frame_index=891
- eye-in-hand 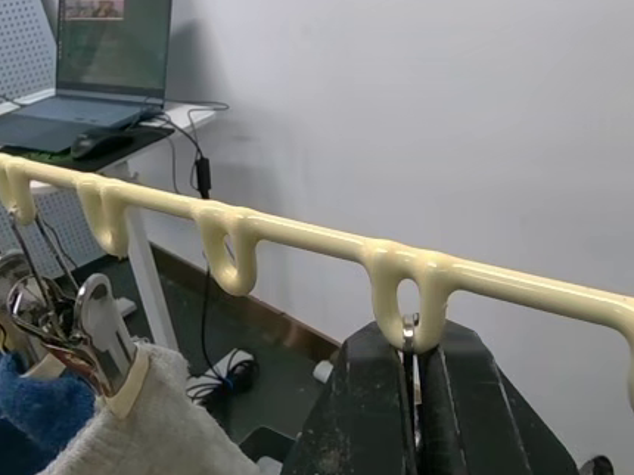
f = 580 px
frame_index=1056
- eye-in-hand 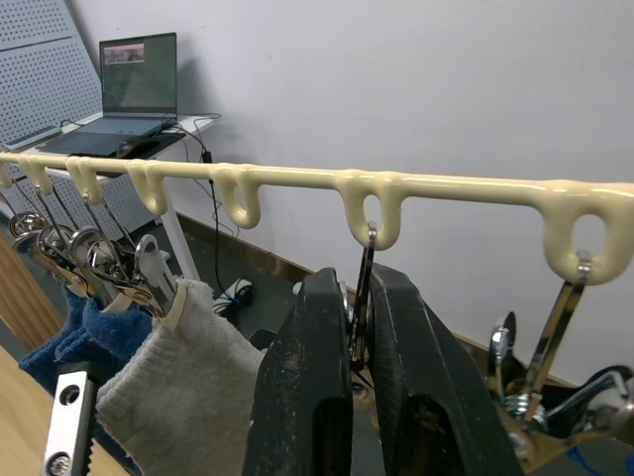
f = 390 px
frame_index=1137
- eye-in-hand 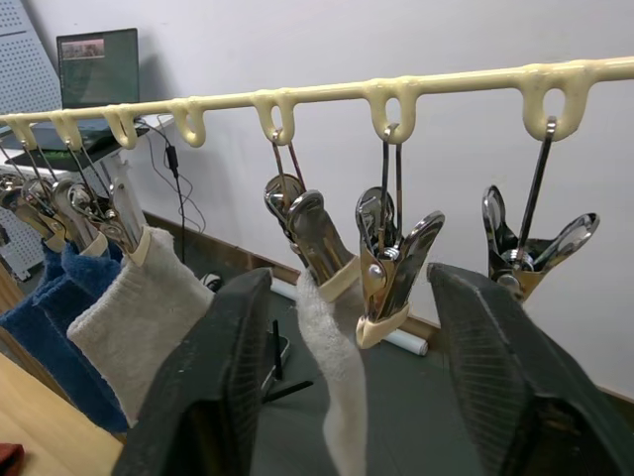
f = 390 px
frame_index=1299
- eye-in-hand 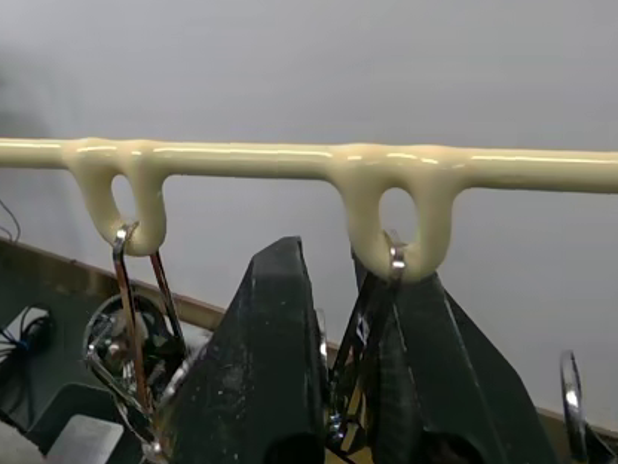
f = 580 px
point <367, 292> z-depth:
79mm.
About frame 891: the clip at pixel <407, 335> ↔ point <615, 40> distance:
677mm.
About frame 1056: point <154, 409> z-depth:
157mm.
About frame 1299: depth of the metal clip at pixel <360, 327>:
81mm.
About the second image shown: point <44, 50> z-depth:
1238mm.
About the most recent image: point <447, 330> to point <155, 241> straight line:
44mm.
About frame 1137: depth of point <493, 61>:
635mm.
